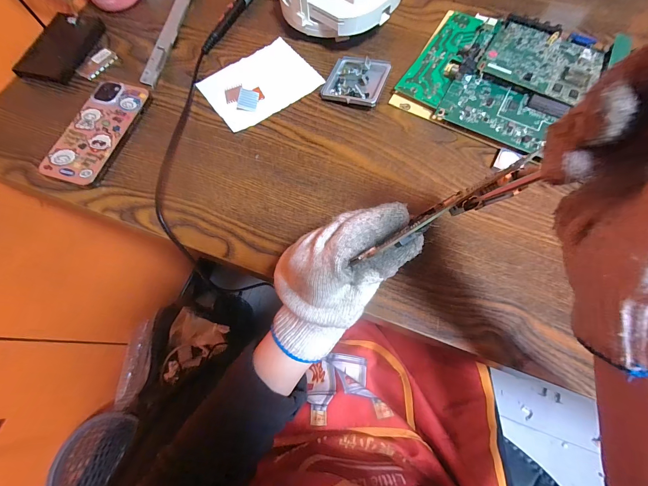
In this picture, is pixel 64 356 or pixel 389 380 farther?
pixel 64 356

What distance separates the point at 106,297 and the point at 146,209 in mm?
646

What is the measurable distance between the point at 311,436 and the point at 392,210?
315 mm

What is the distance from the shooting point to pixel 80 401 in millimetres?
829

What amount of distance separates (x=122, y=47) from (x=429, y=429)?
2.024 feet

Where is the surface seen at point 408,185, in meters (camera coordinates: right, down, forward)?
(0.093, -0.062, 0.320)

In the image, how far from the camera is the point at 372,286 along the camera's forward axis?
20.9 centimetres

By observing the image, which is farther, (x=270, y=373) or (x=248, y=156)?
(x=248, y=156)

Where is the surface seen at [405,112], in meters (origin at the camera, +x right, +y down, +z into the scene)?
(0.097, -0.155, 0.348)

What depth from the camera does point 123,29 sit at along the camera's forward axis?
38.9cm

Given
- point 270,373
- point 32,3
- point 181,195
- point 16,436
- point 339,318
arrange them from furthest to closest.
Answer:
point 16,436 → point 32,3 → point 181,195 → point 270,373 → point 339,318

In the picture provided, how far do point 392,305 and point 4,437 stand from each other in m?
0.98

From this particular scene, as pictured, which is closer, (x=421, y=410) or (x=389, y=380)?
(x=421, y=410)

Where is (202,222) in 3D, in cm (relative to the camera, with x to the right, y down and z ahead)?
(-12.6, -2.2, 30.4)

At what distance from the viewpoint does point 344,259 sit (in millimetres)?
183

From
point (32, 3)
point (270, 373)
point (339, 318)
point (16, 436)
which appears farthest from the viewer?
point (16, 436)

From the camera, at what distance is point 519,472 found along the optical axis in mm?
479

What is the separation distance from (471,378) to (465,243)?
18.9cm

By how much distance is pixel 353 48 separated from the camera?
38.6 centimetres

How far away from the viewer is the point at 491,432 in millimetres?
364

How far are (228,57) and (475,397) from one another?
1.749 ft

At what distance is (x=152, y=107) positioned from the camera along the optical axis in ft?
1.13

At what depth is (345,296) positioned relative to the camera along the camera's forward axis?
21.0 centimetres
